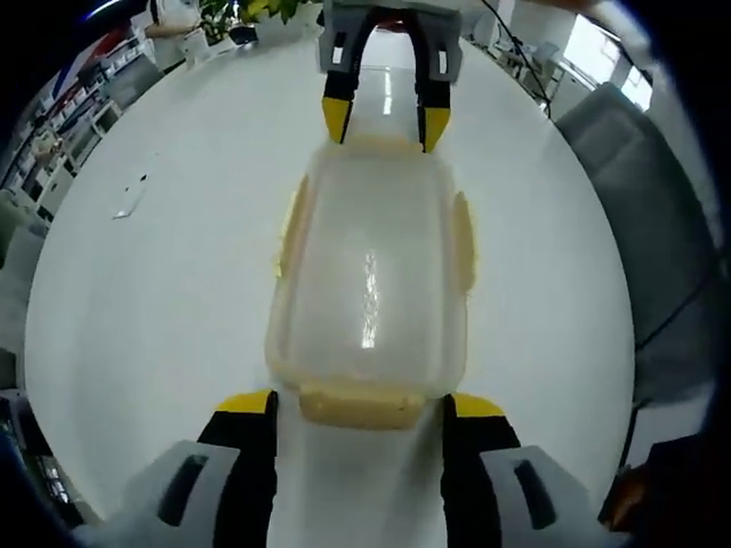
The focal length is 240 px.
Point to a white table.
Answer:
(171, 308)

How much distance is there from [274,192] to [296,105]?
0.460ft

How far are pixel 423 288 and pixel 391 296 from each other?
2.0cm

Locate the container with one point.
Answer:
(368, 299)

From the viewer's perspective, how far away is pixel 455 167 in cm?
17.6

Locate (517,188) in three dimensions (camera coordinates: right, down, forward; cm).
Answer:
(13.9, -8.3, 17.2)

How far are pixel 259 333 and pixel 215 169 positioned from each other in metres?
0.165

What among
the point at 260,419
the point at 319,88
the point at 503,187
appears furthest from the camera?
the point at 319,88

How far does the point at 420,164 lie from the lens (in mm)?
175

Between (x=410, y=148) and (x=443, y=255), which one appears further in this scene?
(x=410, y=148)

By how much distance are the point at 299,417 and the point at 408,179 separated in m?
0.174

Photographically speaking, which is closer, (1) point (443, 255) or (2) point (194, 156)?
(1) point (443, 255)

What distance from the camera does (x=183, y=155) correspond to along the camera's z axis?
19.3 centimetres

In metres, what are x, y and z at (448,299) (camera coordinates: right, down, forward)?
(0.050, 0.010, 0.137)

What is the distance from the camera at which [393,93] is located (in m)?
0.222

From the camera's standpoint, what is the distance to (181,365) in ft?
0.399

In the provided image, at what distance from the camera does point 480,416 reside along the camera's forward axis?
0.080 meters

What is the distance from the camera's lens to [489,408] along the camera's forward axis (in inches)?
3.32

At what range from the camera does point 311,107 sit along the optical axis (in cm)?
20.9
